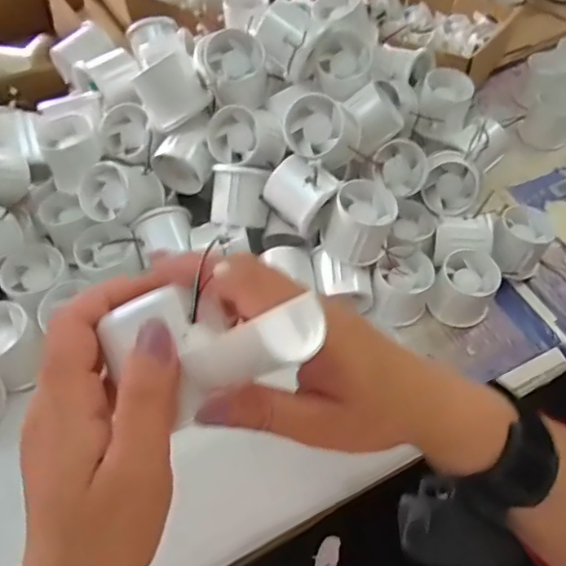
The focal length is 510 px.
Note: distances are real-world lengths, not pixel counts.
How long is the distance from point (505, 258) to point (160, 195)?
0.328m

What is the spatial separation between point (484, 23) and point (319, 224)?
0.418 m

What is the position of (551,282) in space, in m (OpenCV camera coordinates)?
(0.266, 0.000, 0.488)

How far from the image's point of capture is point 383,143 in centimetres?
44.9

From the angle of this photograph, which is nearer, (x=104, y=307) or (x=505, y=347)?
(x=104, y=307)

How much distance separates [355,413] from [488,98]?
0.601 metres

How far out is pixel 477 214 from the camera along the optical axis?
18.42 inches

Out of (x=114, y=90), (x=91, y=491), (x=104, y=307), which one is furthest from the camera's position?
(x=114, y=90)

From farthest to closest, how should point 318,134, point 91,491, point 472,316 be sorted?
point 472,316
point 318,134
point 91,491

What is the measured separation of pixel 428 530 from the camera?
0.247 meters

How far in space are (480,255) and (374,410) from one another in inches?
10.80

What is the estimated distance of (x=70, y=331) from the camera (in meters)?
0.210

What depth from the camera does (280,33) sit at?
1.425ft

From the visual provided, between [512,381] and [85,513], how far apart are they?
36.8 cm

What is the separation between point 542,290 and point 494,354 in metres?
0.094

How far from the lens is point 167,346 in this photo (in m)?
0.207

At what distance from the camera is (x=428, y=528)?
9.74 inches

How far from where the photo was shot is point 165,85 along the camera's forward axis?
438mm

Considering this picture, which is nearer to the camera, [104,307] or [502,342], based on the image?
[104,307]

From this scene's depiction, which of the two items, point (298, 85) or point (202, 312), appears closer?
point (202, 312)

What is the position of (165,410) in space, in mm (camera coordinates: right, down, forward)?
(-47, 51, 206)

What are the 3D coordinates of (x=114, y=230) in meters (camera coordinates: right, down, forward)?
(-0.153, -0.048, 0.469)

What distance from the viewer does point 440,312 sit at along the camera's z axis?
0.465m
